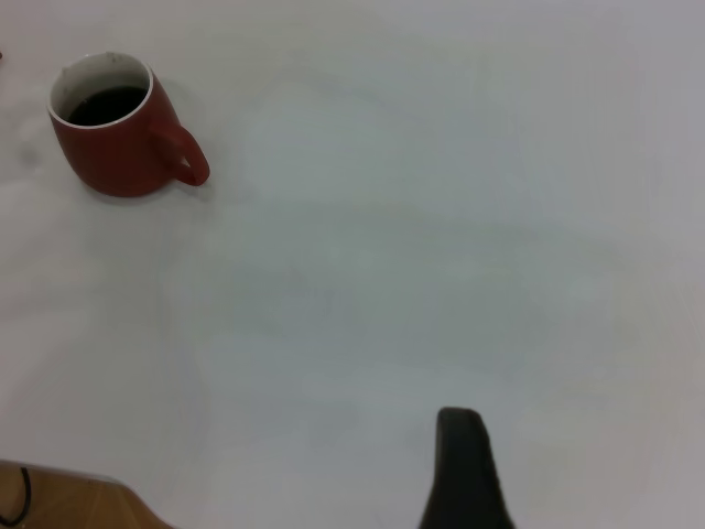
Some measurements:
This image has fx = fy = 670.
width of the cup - 9.7 cm.
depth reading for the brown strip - 46.2 cm.
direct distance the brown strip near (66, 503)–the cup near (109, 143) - 26.3 cm.
